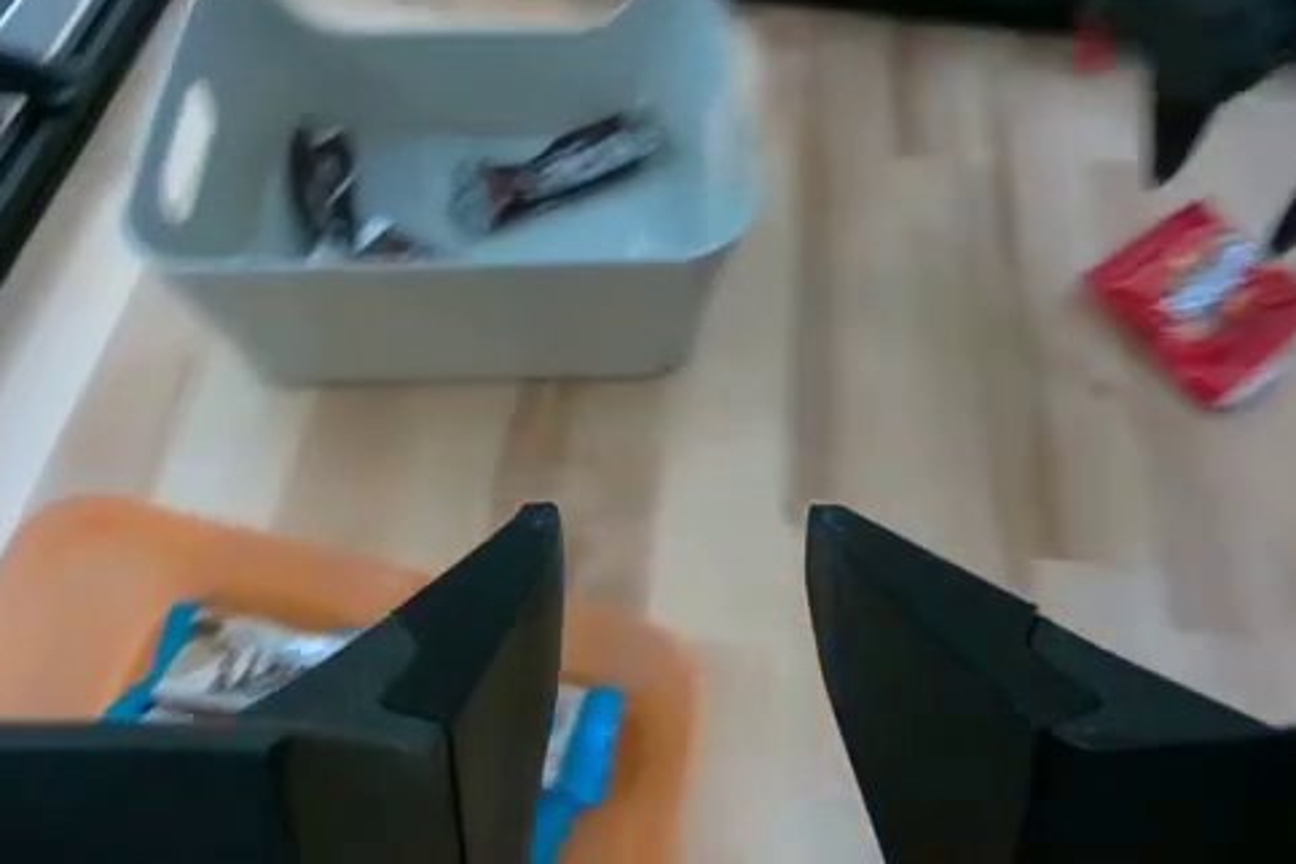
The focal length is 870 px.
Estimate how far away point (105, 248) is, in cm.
35.5
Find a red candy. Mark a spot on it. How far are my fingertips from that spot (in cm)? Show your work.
Where the fingertips would meet: at (689, 540), depth: about 11.0 cm
Red candy: at (1224, 339), depth: about 33.9 cm
Forward = object depth - fingertip depth = 33.9 - 11.0 = 22.9 cm
Right of the fingertips: about 23.2 cm
Down from the fingertips: about -3.9 cm
Total distance = sqrt(forward^2 + right^2 + down^2) = sqrt(22.9^2 + 23.2^2 + (-3.9)^2) = 32.8 cm
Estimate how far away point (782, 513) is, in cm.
30.5
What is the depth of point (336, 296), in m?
0.273
